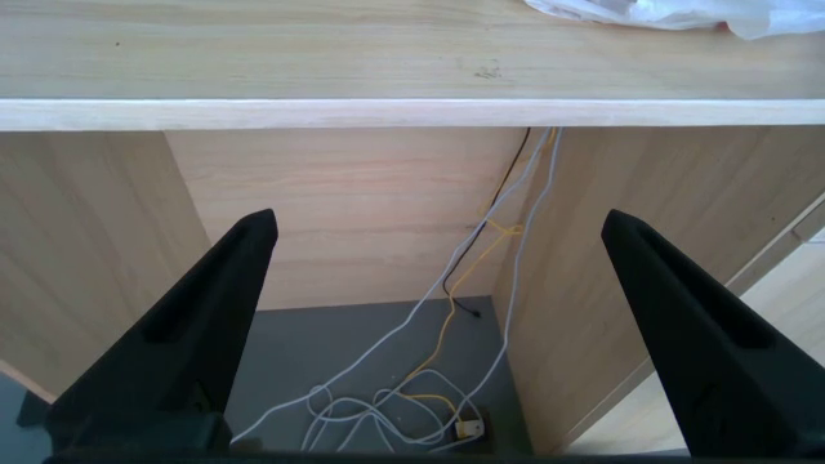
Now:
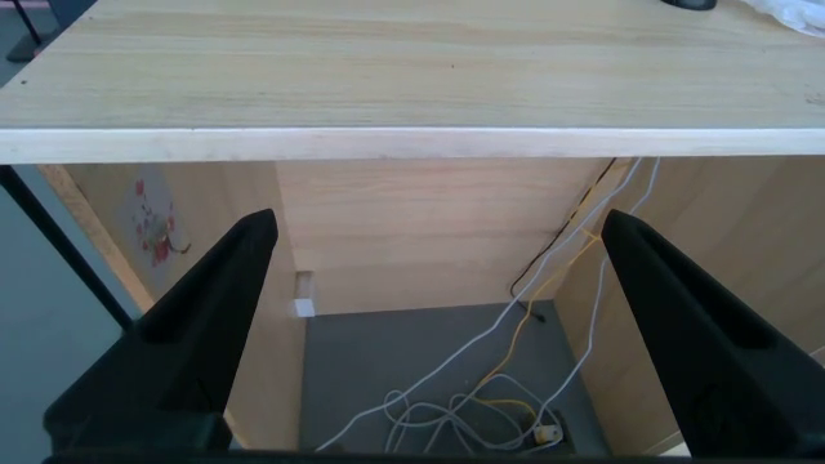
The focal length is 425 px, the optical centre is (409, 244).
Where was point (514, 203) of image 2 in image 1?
[428, 197]
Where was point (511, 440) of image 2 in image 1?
[430, 434]
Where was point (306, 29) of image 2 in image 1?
out of view
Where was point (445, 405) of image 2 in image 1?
[369, 400]
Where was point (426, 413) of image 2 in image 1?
[348, 407]
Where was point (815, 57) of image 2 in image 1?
[515, 34]
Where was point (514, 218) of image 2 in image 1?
[432, 212]
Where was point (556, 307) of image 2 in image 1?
[493, 303]
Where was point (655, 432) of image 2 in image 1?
[562, 427]
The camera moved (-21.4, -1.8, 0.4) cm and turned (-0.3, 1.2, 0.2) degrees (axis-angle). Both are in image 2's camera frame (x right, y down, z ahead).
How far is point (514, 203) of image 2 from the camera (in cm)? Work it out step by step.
Same point in image 1: (428, 197)
Lens distortion: small
Corrected for the turn = (428, 197) rotated by (0.3, -1.2, -0.2) degrees = (419, 195)
Parallax in x = 419 − 514 = -95 px
Pixels from centre = 419 − 409 = 10 px
Depth = (focal length × move right − pixels from centre × move ahead) / parallax = (425 × (-21.4) − 10 × 0.4) / (-95) = (-9095 − 4) / (-95) = -9099 / (-95) = 95.8 cm
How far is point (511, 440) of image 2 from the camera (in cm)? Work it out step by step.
Same point in image 1: (430, 434)
Lens distortion: small
Corrected for the turn = (430, 434) rotated by (0.3, -1.2, -0.2) degrees = (422, 431)
Parallax in x = 422 − 511 = -89 px
Pixels from centre = 422 − 409 = 13 px
Depth = (focal length × move right − pixels from centre × move ahead) / parallax = (425 × (-21.4) − 13 × 0.4) / (-89) = (-9095 − 5.2) / (-89) = -9100.2 / (-89) = 102.2 cm
